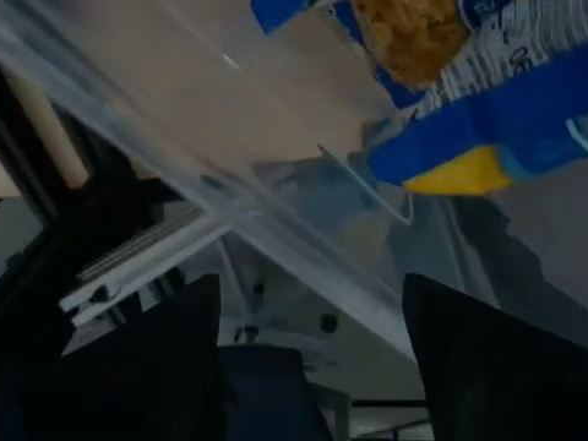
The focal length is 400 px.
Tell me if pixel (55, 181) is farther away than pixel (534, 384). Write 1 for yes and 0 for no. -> 1
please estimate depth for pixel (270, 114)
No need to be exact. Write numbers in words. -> twenty-five centimetres
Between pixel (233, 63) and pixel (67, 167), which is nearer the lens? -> pixel (233, 63)
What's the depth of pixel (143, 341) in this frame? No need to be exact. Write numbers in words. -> seven centimetres
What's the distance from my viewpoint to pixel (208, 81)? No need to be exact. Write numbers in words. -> twenty-three centimetres
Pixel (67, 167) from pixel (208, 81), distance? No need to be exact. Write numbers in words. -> twelve centimetres
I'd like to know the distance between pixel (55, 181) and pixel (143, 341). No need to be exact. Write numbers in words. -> twenty-five centimetres
